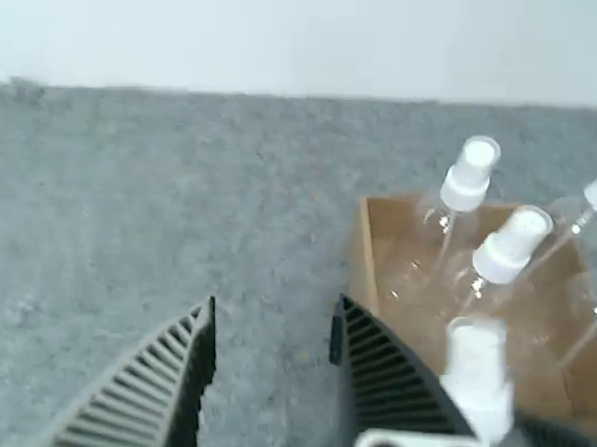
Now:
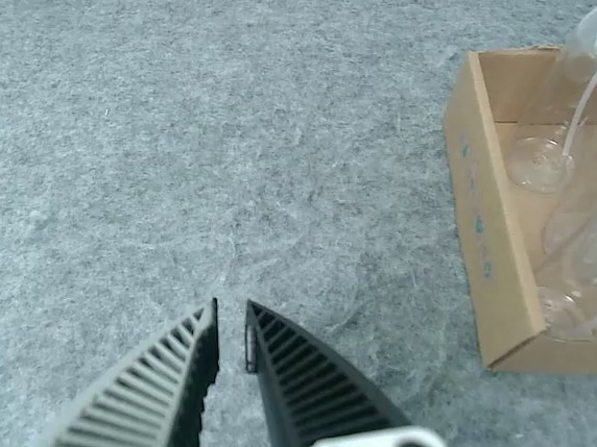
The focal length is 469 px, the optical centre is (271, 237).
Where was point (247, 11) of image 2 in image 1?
[203, 130]
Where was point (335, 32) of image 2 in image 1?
[271, 154]
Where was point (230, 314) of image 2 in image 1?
hidden
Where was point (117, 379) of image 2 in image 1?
on the gripper
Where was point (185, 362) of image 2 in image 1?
on the gripper
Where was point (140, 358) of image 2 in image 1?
on the gripper
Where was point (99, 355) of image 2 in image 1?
hidden
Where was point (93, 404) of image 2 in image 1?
on the gripper
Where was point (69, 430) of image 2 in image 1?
on the gripper
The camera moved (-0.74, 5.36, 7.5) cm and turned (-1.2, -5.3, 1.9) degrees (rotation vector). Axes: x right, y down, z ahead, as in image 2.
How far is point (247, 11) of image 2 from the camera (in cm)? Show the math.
In image 1: (203, 130)
Lens distortion: small
With the camera's turn undone = (203, 130) rotated by (1.2, 5.3, -1.9) degrees = (243, 122)
Parallax in y = 122 − 11 = 111 px
Pixels from centre = 122 − 237 = -115 px
Depth = (focal length × move down − pixels from centre × move ahead) ÷ parallax = (469 × 5.36 − (-115) × 7.5) ÷ 111 = (2513.84 − (-862.5)) ÷ 111 = 3376.34 ÷ 111 = 30.4 cm
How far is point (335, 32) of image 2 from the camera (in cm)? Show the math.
In image 1: (271, 154)
Lens distortion: small
With the camera's turn undone = (271, 154) rotated by (1.2, 5.3, -1.9) degrees = (312, 143)
Parallax in y = 143 − 32 = 111 px
Pixels from centre = 143 − 237 = -94 px
Depth = (focal length × move down − pixels from centre × move ahead) ÷ parallax = (469 × 5.36 − (-94) × 7.5) ÷ 111 = (2513.84 − (-705)) ÷ 111 = 3218.84 ÷ 111 = 29.0 cm
